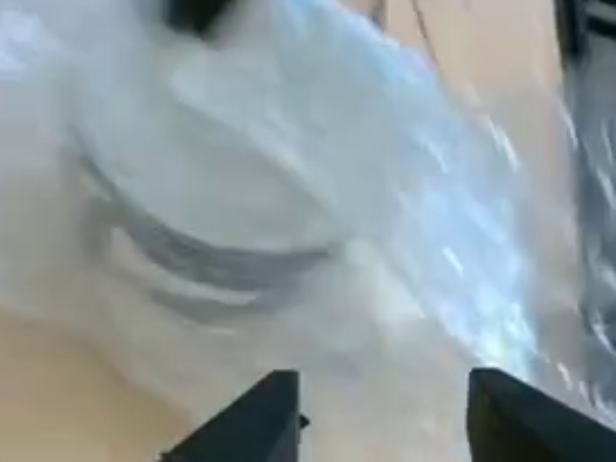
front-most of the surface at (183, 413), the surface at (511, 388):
The surface at (511, 388).
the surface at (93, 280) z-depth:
0.254 m.
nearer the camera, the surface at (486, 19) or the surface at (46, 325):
The surface at (46, 325).
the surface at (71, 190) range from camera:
0.270 m.
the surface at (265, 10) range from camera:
0.215 m.
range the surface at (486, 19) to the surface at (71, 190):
0.250 m.
